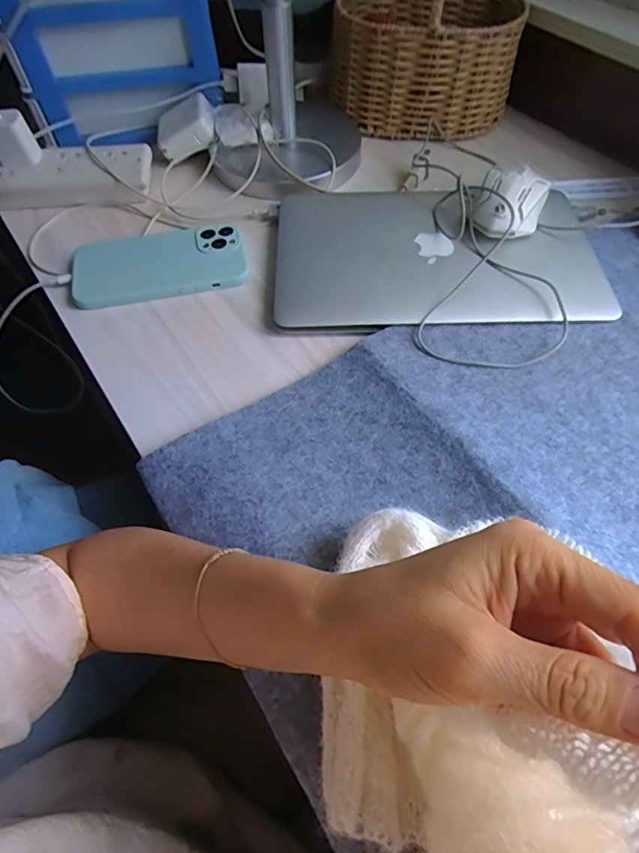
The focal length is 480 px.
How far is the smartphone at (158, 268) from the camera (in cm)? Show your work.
Edges: (70, 279), (244, 253)
Physical size across the line of sight ≈ 17.3 cm
Size in the image = √((244 - 70)² + (279 - 253)²) = 176 px
Depth = focal length × physical size / size in the image = 480 × 17.3 / 176 = 47.2 cm
